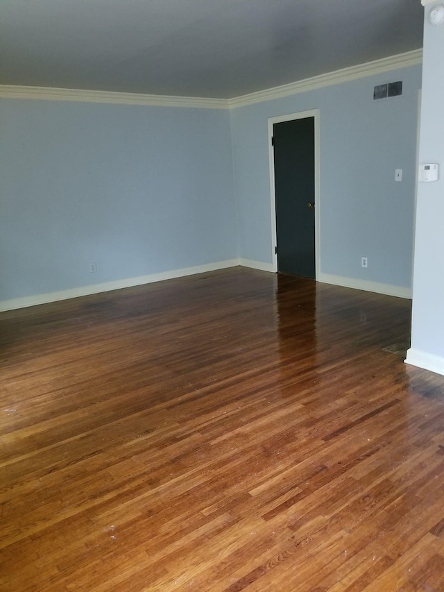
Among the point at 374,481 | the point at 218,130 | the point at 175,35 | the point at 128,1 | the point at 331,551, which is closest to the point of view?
the point at 331,551

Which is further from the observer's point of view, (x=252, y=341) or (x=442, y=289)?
(x=252, y=341)

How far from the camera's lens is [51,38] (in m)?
3.34

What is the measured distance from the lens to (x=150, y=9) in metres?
2.85

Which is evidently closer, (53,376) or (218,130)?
(53,376)

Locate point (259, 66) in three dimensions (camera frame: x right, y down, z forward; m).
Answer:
(0.38, -2.34, 4.56)

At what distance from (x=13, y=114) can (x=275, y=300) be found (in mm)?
3616

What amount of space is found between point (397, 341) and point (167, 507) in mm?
2464

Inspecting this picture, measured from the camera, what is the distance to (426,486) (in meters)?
2.05

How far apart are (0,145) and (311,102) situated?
366cm

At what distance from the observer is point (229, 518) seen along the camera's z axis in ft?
6.36

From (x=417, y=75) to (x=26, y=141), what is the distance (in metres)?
4.24

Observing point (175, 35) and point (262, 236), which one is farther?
point (262, 236)

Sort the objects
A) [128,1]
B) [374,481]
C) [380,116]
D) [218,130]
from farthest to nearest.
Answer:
1. [218,130]
2. [380,116]
3. [128,1]
4. [374,481]

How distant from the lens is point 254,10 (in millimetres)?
2969

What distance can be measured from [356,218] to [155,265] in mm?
2814

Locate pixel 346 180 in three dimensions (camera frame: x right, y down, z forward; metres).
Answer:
(1.46, -1.35, 5.25)

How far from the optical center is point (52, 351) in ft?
13.2

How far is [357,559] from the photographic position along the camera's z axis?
5.54 ft

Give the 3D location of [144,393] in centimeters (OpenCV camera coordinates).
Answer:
(-54, 68, 313)

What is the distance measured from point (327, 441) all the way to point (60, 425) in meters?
1.62

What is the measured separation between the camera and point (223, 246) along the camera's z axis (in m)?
6.98

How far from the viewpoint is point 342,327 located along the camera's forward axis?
4.11 metres
